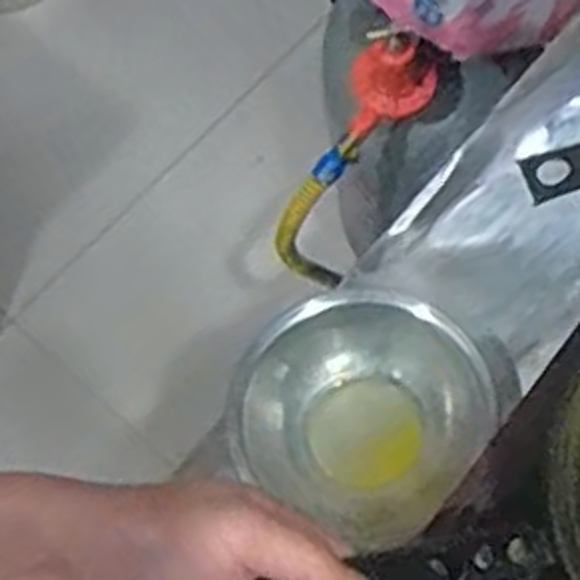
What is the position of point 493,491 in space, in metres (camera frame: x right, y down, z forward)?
(0.105, 0.104, 0.571)

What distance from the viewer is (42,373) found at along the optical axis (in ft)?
5.49

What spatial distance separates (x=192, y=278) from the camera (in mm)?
1675

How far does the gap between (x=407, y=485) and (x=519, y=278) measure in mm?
160

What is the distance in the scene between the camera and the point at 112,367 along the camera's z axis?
1.69 metres

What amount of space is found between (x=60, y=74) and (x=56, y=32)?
0.06 meters

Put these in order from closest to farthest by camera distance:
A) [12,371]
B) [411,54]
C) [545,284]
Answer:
[545,284], [411,54], [12,371]

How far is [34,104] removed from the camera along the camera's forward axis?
1824 mm

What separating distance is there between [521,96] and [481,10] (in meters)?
0.15

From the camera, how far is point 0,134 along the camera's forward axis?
5.922 feet

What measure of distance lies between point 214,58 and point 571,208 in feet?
3.82

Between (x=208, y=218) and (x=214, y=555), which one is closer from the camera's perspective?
(x=214, y=555)

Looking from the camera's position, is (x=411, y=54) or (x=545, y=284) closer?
(x=545, y=284)

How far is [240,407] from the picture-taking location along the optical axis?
2.237 ft

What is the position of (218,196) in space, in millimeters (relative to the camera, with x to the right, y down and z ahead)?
(-101, -134, 1664)

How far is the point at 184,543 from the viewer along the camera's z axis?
0.43 m

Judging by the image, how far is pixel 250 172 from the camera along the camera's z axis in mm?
1662

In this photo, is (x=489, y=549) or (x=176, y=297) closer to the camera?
(x=489, y=549)

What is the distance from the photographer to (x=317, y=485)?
0.68 metres

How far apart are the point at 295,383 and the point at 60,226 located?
1049 mm

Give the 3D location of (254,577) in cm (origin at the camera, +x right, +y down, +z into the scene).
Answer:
(-1.4, 11.1, 43.6)

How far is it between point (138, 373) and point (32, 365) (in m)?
0.15

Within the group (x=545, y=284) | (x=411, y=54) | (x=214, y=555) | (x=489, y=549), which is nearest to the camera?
(x=214, y=555)
